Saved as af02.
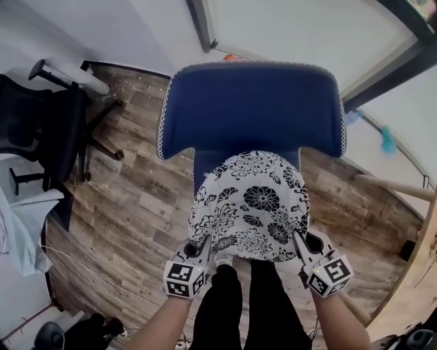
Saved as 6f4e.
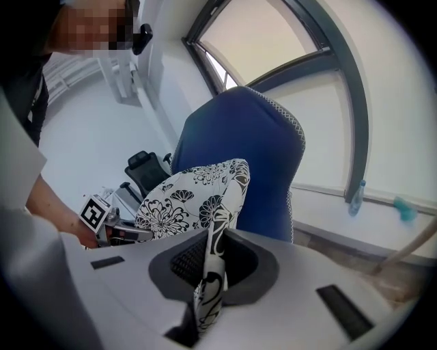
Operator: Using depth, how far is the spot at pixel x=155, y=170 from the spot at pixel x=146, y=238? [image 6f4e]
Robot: 117.6 centimeters.
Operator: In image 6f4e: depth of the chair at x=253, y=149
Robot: 21.2 centimeters.
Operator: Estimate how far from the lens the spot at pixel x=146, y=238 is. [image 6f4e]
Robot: 20.0 centimeters.
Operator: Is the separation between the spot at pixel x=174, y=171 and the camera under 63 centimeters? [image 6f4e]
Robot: Yep.
